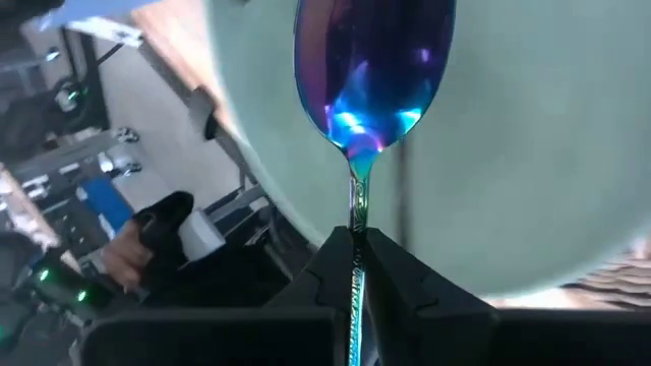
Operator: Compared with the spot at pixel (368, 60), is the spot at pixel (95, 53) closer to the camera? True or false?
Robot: False
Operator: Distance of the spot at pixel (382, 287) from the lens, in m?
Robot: 0.076 metres
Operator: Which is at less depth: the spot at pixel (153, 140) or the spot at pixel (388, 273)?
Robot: The spot at pixel (388, 273)
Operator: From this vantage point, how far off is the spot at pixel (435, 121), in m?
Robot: 0.158 metres
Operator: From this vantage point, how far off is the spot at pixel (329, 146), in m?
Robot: 0.166 metres
